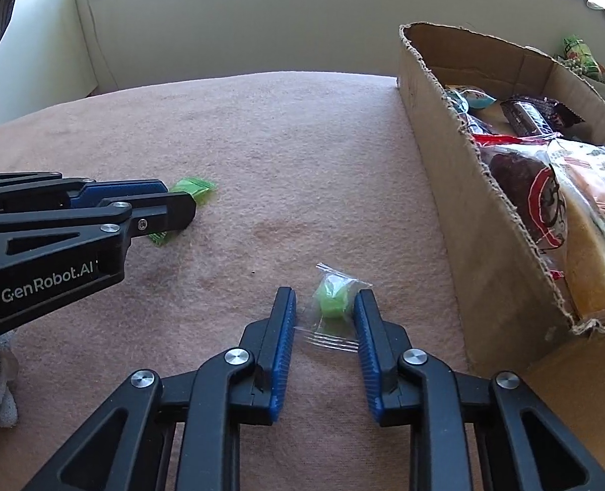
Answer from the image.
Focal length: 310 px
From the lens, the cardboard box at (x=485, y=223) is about 8.9 centimetres away.
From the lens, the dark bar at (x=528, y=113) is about 17.4 centimetres away.
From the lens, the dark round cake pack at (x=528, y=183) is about 9.3 centimetres away.
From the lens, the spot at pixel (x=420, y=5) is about 46.2 centimetres away.
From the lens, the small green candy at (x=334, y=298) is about 11.9 centimetres away.
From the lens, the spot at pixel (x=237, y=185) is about 17.3 centimetres away.
